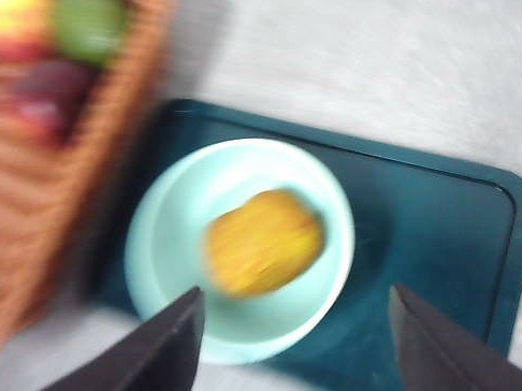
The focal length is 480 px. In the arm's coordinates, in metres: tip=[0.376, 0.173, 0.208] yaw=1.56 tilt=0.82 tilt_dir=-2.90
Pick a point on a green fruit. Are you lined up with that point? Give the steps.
Green fruit: at (89, 15)
Where the gripper would land, going straight down: (373, 356)
Error right in the image ≈ -0.168 m
Error up in the image ≈ 0.210 m
Image right, in the arm's axes = (cos(yaw), sin(yaw)) = (cos(1.56), sin(1.56)) = (0.011, 1.000)
Image up, in the arm's axes = (-sin(yaw), cos(yaw)) = (-1.000, 0.011)
Move = error right * image right + error up * image up = -0.168 * (0.011, 1.000) + 0.210 * (-1.000, 0.011) = (-0.212, -0.166) m
Goal = tip + move = (0.376, 0.173) + (-0.212, -0.166) = (0.164, 0.007) m
Distance to move = sqrt((-0.212)^2 + (-0.166)^2) = 0.269 m
Lined up (within 0.02 m)? 0.269 >= 0.02, so no
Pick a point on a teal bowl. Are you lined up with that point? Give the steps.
Teal bowl: at (216, 178)
Where the gripper would land, going straight down: (373, 356)
Error right in the image ≈ -0.090 m
Error up in the image ≈ 0.105 m
Image right, in the arm's axes = (cos(yaw), sin(yaw)) = (cos(1.56), sin(1.56)) = (0.011, 1.000)
Image up, in the arm's axes = (-sin(yaw), cos(yaw)) = (-1.000, 0.011)
Move = error right * image right + error up * image up = -0.090 * (0.011, 1.000) + 0.105 * (-1.000, 0.011) = (-0.106, -0.089) m
Goal = tip + move = (0.376, 0.173) + (-0.106, -0.089) = (0.270, 0.084) m
Distance to move = sqrt((-0.106)^2 + (-0.089)^2) = 0.138 m
Lined up (within 0.02 m)? 0.138 >= 0.02, so no
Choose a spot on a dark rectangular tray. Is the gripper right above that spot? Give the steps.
Dark rectangular tray: at (445, 225)
Where the gripper would land, going straight down: (373, 356)
Error right in the image ≈ 0.048 m
Error up in the image ≈ 0.076 m
Image right, in the arm's axes = (cos(yaw), sin(yaw)) = (cos(1.56), sin(1.56)) = (0.011, 1.000)
Image up, in the arm's axes = (-sin(yaw), cos(yaw)) = (-1.000, 0.011)
Move = error right * image right + error up * image up = 0.048 * (0.011, 1.000) + 0.076 * (-1.000, 0.011) = (-0.075, 0.049) m
Goal = tip + move = (0.376, 0.173) + (-0.075, 0.049) = (0.301, 0.222) m
Distance to move = sqrt((-0.075)^2 + 0.049^2) = 0.090 m
Lined up (within 0.02 m)? 0.090 >= 0.02, so no
